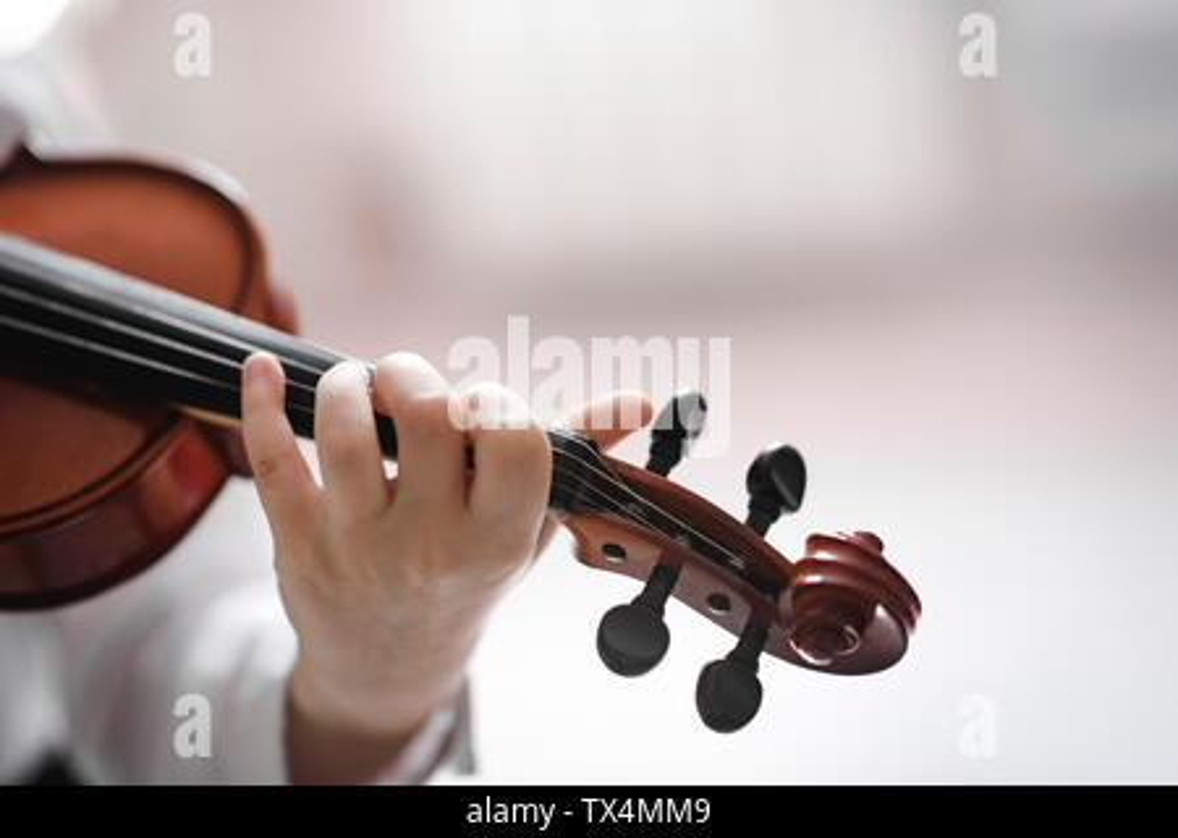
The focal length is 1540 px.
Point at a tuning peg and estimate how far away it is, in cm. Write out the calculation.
Position in the image: (637, 627)
Endpoints: (613, 671), (668, 566)
Size in the image = sqrt((668 - 613)**2 + (671 - 566)**2) = 119 px
Real size ~ 3.3 cm
Distance from the camera = focal length * real size / size in the image = 1540 * 3.3 / 119 = 42.7 cm
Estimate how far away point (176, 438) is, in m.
0.472
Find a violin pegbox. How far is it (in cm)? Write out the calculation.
Position in the image: (729, 569)
Endpoints: (558, 472), (899, 658)
Size in the image = sqrt((899 - 558)**2 + (658 - 472)**2) = 388 px
Real size ~ 11.3 cm
Distance from the camera = focal length * real size / size in the image = 1540 * 11.3 / 388 = 44.9 cm
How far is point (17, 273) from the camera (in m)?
0.500
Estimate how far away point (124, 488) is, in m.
0.466
